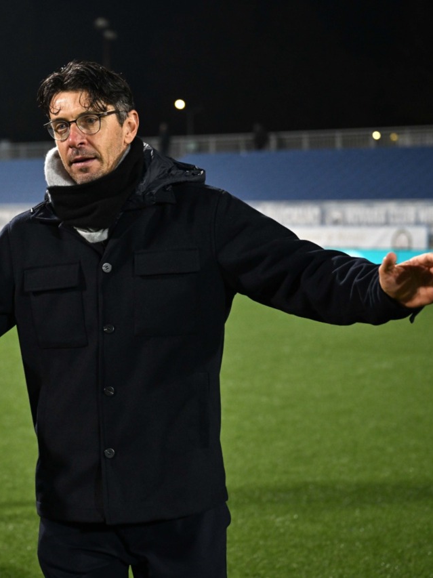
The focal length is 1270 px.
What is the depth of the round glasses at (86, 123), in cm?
255.8
